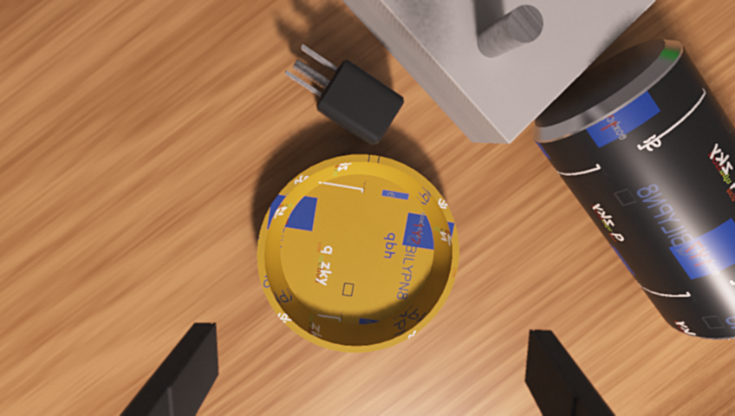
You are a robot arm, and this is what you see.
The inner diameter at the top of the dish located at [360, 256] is 0.088 m.
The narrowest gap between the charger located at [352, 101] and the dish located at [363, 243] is 0.005 m.
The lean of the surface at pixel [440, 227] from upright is 32 degrees.
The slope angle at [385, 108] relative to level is 0 degrees.
